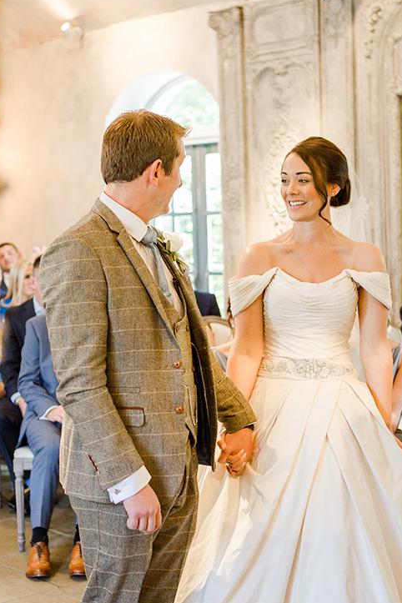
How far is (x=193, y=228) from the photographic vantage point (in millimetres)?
10329

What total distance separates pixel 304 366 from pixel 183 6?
22.2 ft

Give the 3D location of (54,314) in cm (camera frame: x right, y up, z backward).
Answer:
(-37, -3, -237)

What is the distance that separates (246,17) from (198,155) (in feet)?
7.11

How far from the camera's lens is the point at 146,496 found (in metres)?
2.31

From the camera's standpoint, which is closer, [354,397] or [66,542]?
[354,397]

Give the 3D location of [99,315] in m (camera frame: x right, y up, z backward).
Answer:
(-0.26, -0.04, -2.36)

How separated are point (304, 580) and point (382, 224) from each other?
5.30m

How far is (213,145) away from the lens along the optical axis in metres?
10.2

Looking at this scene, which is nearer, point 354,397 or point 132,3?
point 354,397

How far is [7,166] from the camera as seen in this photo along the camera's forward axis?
10652 mm

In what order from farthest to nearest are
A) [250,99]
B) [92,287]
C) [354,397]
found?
1. [250,99]
2. [354,397]
3. [92,287]

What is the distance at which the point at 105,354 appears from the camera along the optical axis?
2.38m

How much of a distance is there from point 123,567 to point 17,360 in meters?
3.55

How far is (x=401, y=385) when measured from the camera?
4.21m

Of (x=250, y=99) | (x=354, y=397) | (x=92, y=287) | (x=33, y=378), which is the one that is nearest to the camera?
(x=92, y=287)

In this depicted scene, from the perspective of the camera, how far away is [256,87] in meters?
8.36

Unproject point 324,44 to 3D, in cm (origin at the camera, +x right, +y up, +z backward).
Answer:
(102, 213, -791)

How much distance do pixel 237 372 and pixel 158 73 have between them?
6.93 metres

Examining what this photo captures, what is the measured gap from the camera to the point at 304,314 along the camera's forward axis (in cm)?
304

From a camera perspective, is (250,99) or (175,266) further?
(250,99)

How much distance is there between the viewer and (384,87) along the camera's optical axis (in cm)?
763

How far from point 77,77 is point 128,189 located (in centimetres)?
793
